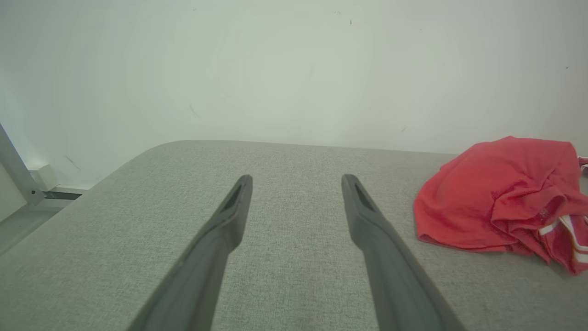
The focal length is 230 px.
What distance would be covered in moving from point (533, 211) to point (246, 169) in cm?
35.5

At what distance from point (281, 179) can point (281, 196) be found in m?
0.040

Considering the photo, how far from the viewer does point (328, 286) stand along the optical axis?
198mm

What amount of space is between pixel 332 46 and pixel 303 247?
0.489 meters

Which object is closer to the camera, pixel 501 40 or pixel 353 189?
pixel 353 189

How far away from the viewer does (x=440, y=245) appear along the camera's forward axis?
9.24 inches

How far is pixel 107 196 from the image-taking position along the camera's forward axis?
0.999ft

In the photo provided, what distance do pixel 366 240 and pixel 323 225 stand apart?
0.179 meters

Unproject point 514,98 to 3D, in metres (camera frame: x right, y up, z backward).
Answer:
(0.578, 0.203, -0.553)

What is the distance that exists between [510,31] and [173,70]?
0.828m

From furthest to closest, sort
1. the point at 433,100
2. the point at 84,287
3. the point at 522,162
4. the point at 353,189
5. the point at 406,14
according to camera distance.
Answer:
the point at 433,100 > the point at 406,14 > the point at 522,162 > the point at 84,287 > the point at 353,189

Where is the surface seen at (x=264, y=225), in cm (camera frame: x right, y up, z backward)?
(-3.5, -5.8, -25.4)

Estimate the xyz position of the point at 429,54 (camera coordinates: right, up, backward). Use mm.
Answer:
(324, 293, -519)

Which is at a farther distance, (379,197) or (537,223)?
(379,197)

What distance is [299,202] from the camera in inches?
11.36

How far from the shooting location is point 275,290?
0.195 m

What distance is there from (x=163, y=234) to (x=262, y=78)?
17.88 inches

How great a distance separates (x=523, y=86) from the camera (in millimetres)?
537

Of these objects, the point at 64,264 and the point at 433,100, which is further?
the point at 433,100

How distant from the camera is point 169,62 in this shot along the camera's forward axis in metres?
0.555

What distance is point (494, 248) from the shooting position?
0.220 m

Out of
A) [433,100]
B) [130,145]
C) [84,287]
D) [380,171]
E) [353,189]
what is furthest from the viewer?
[130,145]

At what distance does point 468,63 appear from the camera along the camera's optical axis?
1.715 feet
